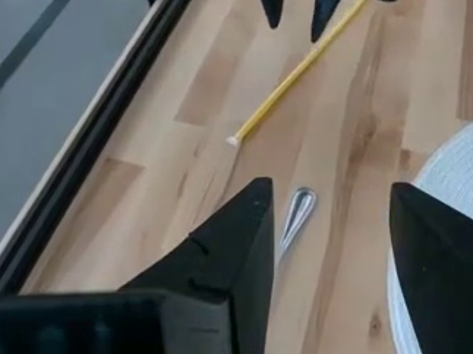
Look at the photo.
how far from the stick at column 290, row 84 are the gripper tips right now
0.375 m.

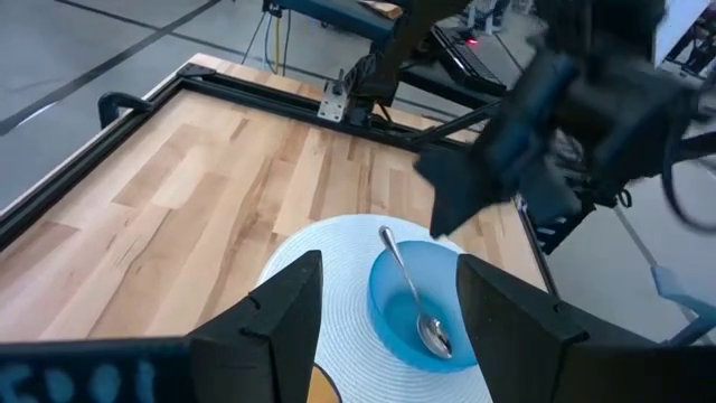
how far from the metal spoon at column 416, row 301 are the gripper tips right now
0.412 m.

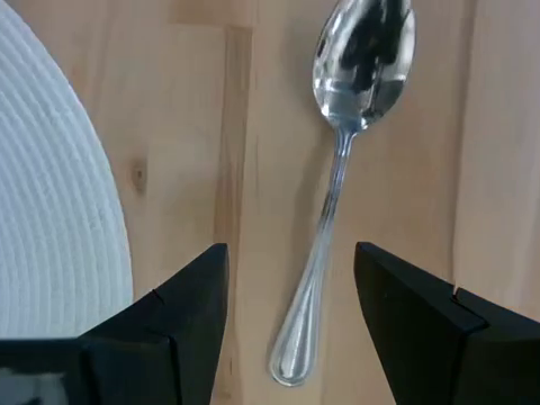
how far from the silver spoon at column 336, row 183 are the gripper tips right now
0.061 m.

